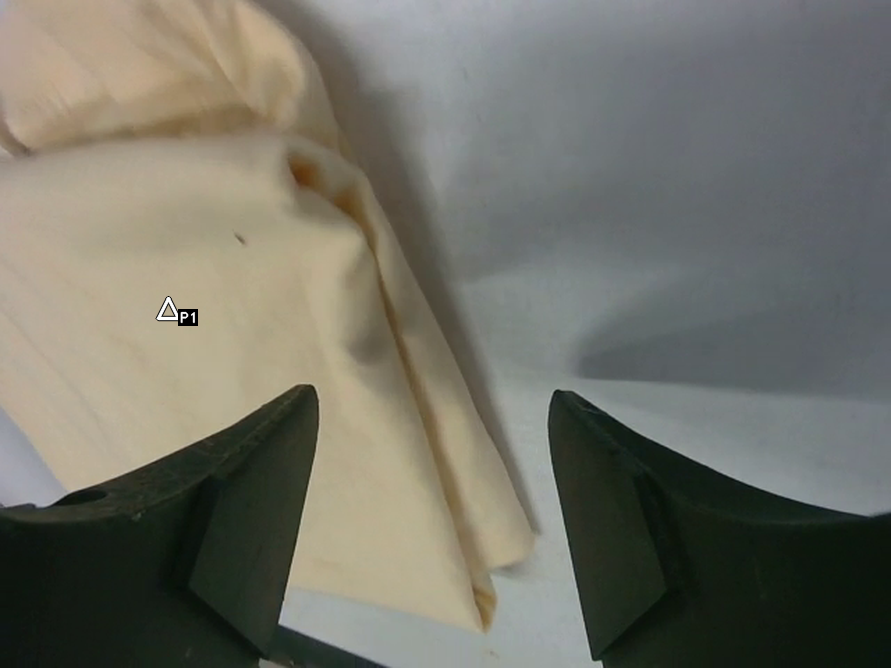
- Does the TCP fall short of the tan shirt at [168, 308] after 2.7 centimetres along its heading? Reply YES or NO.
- YES
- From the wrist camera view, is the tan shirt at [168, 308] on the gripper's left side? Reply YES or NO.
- YES
